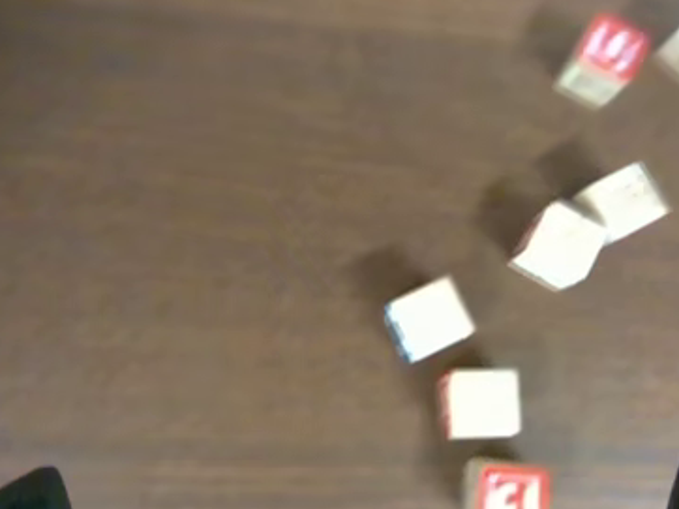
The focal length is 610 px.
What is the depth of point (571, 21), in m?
0.35
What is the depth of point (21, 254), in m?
0.31
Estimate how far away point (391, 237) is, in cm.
32.4
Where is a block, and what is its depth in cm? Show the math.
Pixel: (482, 402)
Edges: (439, 404), (520, 404)
Span in pixels = 520 - 439 = 81 px
Real span ≈ 3.8 cm
Distance = focal length · real span / span in pixels = 610 · 3.8 / 81 = 28.6 cm
